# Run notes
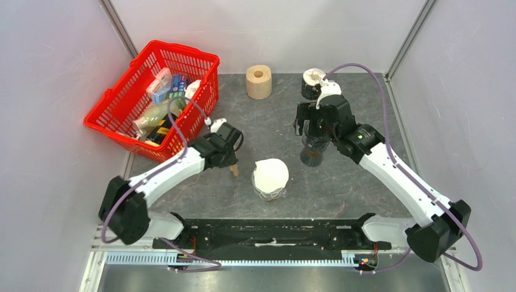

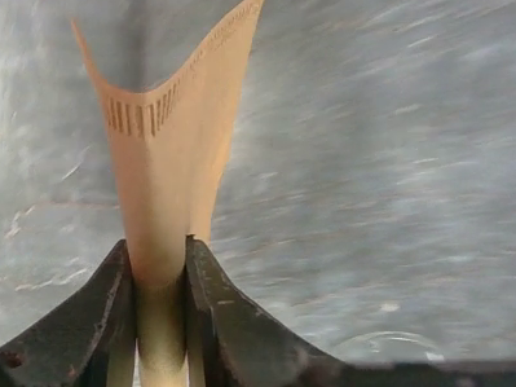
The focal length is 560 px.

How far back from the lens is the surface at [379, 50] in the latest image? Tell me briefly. 9.2 in, roughly.
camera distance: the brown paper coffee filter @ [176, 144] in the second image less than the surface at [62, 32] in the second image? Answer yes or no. yes
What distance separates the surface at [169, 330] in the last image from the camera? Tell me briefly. Close to 4.9 in.
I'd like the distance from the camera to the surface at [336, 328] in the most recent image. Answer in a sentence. It's 11.0 in away.
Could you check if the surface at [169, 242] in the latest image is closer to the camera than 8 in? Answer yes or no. yes
